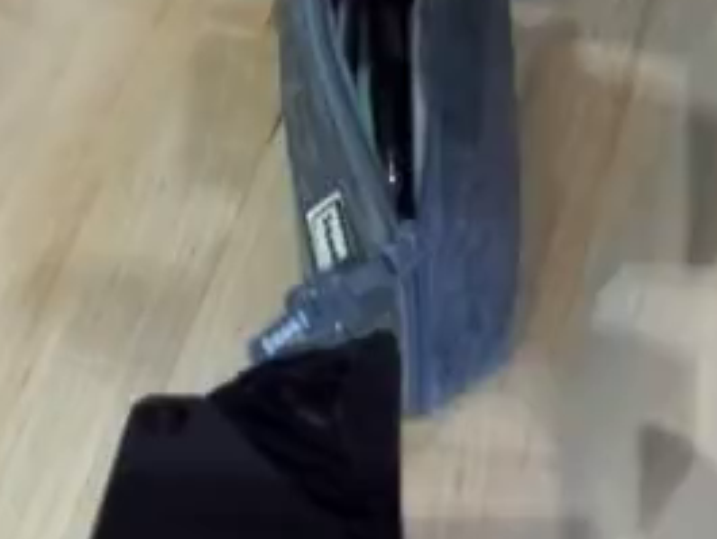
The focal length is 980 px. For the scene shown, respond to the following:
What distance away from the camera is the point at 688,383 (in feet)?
1.215

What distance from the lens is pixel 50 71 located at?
0.417 m

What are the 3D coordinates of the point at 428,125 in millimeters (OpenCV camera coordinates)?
(22, -44, 302)

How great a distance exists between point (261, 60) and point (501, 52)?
127 mm

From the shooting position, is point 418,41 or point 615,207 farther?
point 615,207

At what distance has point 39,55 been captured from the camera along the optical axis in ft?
1.376

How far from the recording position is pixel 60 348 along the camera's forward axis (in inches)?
14.89

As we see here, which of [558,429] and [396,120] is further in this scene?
[558,429]

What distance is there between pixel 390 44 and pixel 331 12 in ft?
0.088

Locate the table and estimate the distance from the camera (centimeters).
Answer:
(60, 274), 38.7 centimeters

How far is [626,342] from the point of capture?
1.233 feet

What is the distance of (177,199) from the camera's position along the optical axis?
398 mm

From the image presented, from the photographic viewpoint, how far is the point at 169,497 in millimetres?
120

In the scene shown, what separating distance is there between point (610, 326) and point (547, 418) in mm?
45

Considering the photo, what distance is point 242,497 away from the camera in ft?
0.394

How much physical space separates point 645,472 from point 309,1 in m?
0.206

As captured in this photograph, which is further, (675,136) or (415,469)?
(675,136)

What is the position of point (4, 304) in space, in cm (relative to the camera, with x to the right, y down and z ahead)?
(-13.5, 1.4, 38.4)
